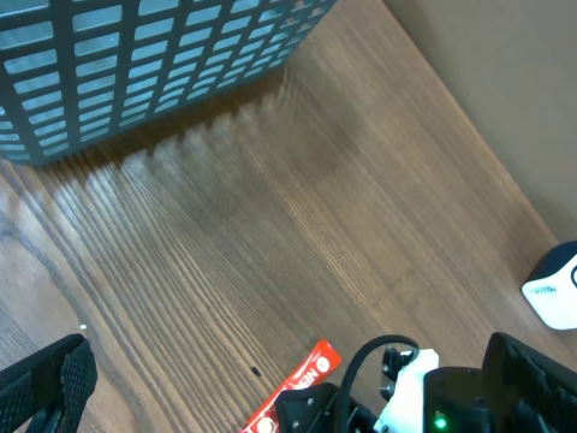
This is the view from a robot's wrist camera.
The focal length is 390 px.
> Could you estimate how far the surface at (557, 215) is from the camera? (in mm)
The camera is 636 millimeters from the surface at (557, 215).
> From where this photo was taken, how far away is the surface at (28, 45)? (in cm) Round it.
About 19 centimeters.
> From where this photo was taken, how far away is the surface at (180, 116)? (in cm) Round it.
The depth is 43 centimeters.
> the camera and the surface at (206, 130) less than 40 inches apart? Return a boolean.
True
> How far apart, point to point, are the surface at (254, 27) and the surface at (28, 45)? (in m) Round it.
Around 0.18 meters, point to point.
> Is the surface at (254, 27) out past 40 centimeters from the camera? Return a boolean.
False
